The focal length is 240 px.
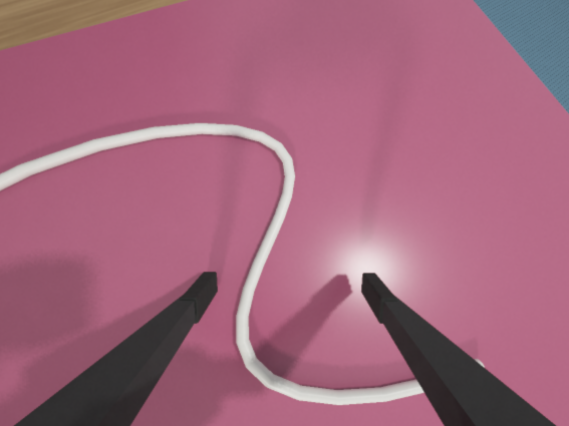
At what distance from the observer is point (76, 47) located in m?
0.164

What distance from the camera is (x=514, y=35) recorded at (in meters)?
1.286

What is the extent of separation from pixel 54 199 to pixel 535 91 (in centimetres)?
37.1

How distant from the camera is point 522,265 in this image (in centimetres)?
16.0

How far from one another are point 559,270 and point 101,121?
0.324 meters

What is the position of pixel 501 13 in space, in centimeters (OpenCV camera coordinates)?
(121.5, -111.1, 132.0)

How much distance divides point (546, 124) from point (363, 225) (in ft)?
0.649

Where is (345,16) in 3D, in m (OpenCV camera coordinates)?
(0.051, -0.162, 0.201)

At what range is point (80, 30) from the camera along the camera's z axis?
0.549 ft

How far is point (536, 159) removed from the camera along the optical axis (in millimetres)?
187

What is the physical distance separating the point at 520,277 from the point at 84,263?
27.1 centimetres

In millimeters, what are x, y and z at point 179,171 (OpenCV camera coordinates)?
(-63, -24, 149)

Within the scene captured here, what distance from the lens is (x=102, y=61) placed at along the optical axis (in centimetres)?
16.3

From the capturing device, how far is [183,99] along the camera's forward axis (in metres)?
0.163

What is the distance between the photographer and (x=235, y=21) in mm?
185

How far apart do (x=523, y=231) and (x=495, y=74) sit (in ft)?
0.461

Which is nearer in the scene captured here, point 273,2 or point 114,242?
point 114,242

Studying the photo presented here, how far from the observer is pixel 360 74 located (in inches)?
7.37

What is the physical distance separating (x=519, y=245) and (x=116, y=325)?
26.0 cm
